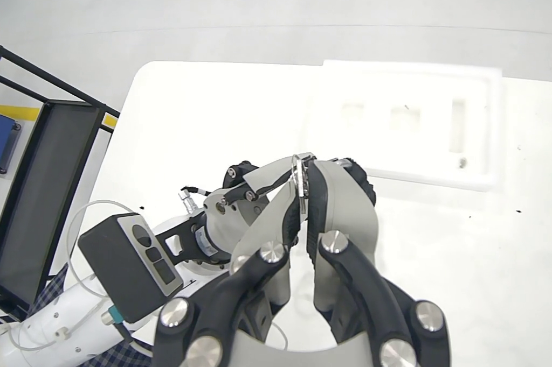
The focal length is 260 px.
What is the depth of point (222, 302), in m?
0.068
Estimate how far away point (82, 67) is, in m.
1.689
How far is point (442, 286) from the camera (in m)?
0.394
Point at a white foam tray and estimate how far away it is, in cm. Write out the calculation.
Pixel: (405, 79)
Edges: (318, 117), (501, 130)
Apparent size = √((501 − 318)² + (130 − 117)²) = 183 px
Physical size ≈ 30.5 cm
Distance from the camera = focal length × physical size / apparent size = 260 × 30.5 / 183 = 43.3 cm
